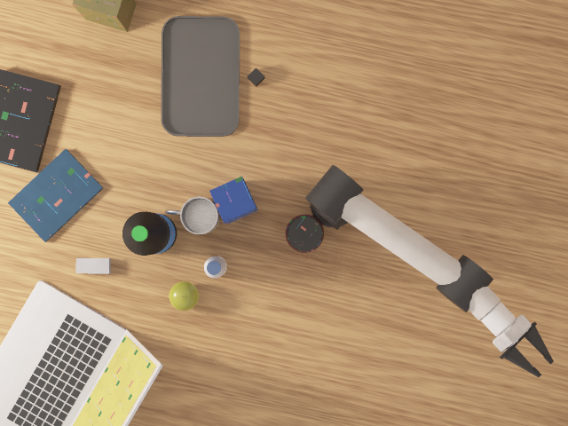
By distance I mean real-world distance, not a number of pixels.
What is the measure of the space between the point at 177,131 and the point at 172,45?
19.1 centimetres

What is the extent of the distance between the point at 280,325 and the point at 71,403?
1.600 ft

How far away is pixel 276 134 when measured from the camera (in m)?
2.442

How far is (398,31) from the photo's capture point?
2.448 meters

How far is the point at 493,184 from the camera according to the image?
8.014ft

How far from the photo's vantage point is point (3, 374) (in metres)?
2.416

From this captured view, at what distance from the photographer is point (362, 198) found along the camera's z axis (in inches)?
83.21

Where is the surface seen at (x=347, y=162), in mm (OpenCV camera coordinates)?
(140, -111, 2442)

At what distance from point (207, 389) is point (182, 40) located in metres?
0.770

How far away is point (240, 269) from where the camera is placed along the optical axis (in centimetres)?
243.6

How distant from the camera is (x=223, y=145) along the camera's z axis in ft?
8.007

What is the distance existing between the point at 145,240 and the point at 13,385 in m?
0.526

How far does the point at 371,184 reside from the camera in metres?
2.441

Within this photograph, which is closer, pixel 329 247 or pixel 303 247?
pixel 303 247

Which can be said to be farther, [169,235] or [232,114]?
[232,114]

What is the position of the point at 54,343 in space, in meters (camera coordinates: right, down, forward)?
(-0.501, 0.284, 2.417)
